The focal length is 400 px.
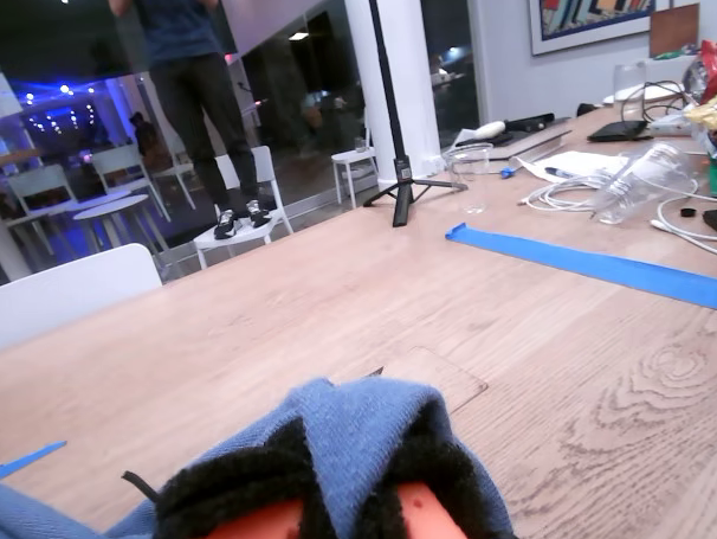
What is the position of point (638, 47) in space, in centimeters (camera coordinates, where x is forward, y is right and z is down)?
(307.2, 202.5, -160.7)

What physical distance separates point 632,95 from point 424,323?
1090 millimetres

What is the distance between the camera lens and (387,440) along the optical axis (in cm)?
8.4

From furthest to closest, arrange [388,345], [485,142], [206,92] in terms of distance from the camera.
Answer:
1. [206,92]
2. [485,142]
3. [388,345]

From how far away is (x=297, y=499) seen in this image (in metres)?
0.074

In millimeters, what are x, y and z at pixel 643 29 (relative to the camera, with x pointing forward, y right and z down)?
(3007, 2024, -1713)

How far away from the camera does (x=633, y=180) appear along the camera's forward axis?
1.854 feet

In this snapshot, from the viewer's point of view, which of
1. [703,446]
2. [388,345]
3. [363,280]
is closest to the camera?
[703,446]

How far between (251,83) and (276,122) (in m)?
0.353

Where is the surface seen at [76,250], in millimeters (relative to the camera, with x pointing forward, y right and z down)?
(2637, -1942, -130)

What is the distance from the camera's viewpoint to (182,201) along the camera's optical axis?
303.2 centimetres

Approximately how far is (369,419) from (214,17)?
2.084 meters

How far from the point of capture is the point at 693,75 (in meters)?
0.666

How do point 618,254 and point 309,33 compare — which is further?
point 309,33

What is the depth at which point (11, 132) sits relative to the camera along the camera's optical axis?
7.782 feet

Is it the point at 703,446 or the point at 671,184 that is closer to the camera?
the point at 703,446

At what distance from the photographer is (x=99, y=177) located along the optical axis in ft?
8.859

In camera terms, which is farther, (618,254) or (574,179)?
(574,179)

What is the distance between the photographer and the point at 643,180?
56.7 centimetres

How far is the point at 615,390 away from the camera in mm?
301

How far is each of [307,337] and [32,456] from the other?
0.920 feet

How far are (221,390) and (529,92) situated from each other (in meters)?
4.280

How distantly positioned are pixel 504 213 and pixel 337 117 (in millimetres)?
3268
